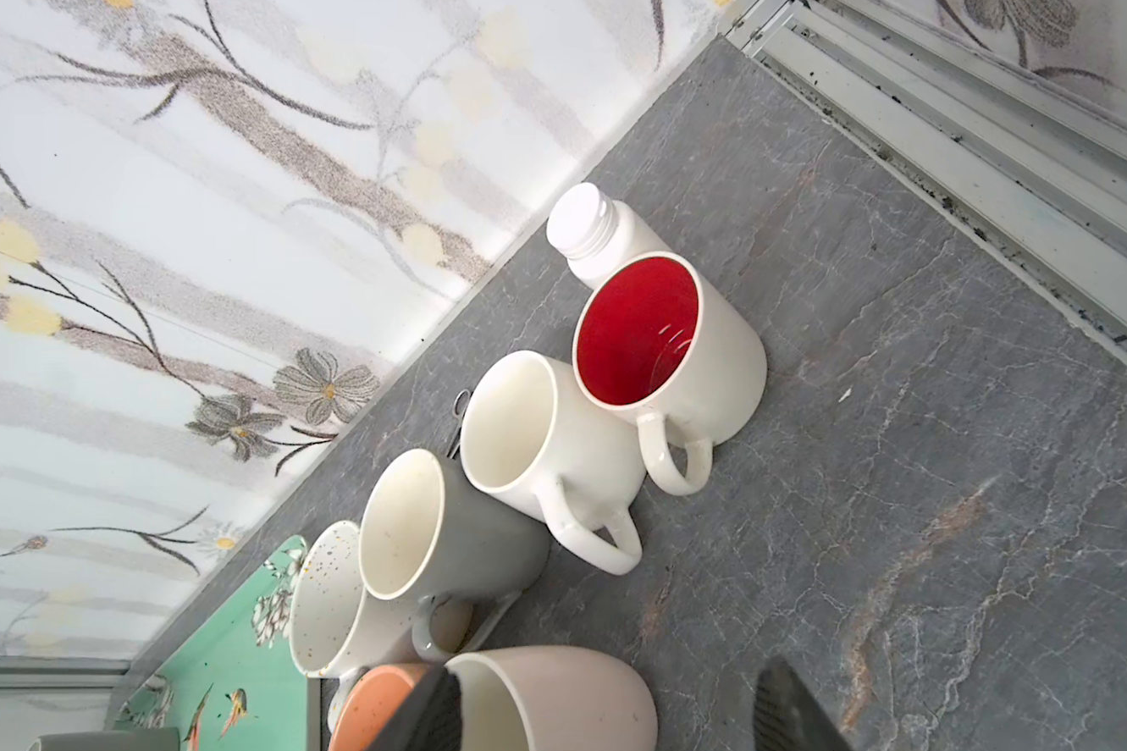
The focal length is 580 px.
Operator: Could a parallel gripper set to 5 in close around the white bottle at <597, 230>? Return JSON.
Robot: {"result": true}
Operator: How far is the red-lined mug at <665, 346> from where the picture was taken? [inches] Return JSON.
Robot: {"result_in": 13.8}
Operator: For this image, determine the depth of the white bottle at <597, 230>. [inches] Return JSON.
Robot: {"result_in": 12.5}
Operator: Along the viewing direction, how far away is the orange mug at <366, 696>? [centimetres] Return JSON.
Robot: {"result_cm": 32.0}
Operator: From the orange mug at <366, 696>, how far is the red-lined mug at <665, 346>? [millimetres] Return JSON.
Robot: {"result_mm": 252}
